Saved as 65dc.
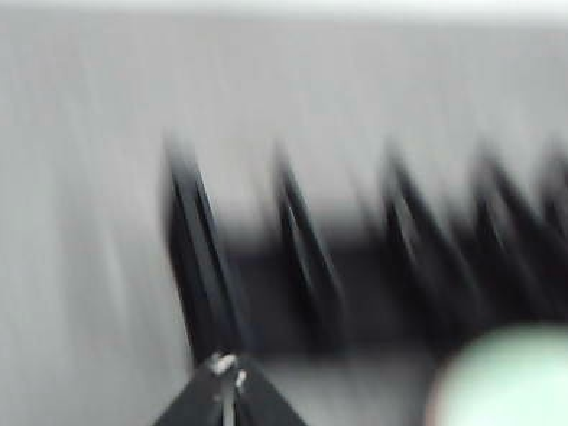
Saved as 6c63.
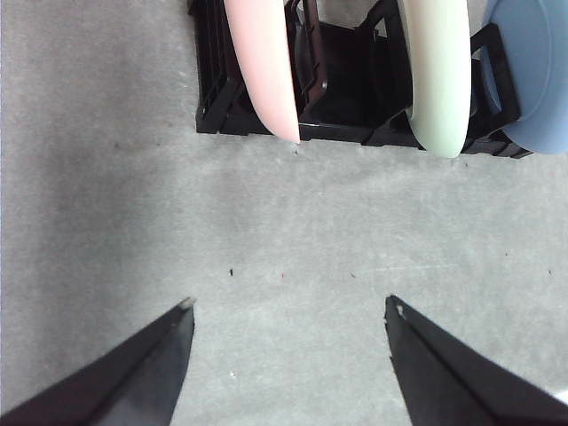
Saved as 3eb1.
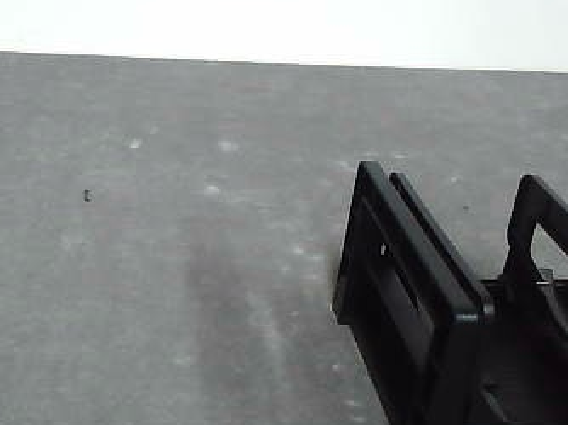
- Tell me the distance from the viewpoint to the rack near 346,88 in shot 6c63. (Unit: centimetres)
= 38.7
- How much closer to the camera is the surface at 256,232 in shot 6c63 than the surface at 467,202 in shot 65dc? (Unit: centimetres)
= 24.2
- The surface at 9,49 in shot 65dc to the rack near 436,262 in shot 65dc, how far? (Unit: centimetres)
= 43.5
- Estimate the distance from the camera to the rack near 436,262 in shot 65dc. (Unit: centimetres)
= 45.2
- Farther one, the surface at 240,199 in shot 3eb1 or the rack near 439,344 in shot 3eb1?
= surface at 240,199 in shot 3eb1
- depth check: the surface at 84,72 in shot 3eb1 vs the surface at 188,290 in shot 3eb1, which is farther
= surface at 84,72 in shot 3eb1
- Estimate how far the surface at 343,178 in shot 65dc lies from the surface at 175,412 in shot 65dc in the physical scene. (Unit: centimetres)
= 47.2
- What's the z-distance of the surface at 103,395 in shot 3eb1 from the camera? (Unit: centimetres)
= 30.2
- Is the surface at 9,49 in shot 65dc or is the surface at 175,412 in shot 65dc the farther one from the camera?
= surface at 9,49 in shot 65dc
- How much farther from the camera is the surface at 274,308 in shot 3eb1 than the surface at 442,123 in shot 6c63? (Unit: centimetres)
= 7.9
